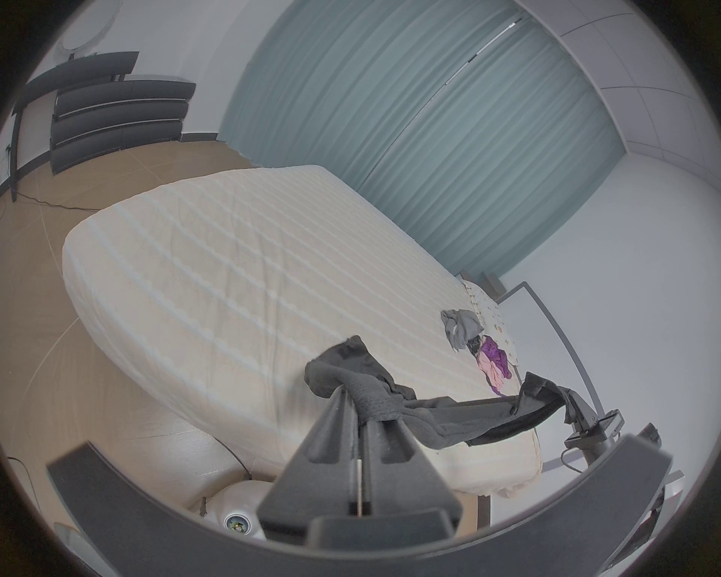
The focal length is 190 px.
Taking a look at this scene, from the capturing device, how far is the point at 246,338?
0.303m

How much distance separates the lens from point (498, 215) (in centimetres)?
148.3

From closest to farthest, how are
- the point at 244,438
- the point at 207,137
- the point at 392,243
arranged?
the point at 244,438 → the point at 392,243 → the point at 207,137

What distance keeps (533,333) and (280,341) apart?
1.691 metres

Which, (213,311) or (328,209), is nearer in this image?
(213,311)

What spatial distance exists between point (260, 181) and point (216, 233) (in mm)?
394

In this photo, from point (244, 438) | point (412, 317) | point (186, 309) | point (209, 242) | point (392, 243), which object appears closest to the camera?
point (244, 438)

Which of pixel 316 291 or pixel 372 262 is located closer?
pixel 316 291

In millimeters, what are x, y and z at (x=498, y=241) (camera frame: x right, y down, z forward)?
(1349, -456, 1628)

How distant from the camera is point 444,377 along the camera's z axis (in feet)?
1.926

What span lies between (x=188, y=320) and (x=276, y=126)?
1.970 meters

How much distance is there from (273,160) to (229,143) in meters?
0.626

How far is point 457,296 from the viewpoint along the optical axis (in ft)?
4.133

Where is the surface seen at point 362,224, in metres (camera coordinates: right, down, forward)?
(0.015, -0.332, 0.976)

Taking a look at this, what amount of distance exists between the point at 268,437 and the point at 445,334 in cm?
74.1

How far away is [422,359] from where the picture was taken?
0.575m

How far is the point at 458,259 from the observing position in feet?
5.960

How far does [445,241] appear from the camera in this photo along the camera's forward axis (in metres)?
1.739

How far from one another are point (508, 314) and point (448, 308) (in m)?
0.950

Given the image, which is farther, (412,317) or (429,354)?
(412,317)

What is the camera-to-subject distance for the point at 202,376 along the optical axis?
22.5 cm

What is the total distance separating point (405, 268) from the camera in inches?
37.51

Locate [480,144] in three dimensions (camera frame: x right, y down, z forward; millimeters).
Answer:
(969, -1162, 1188)
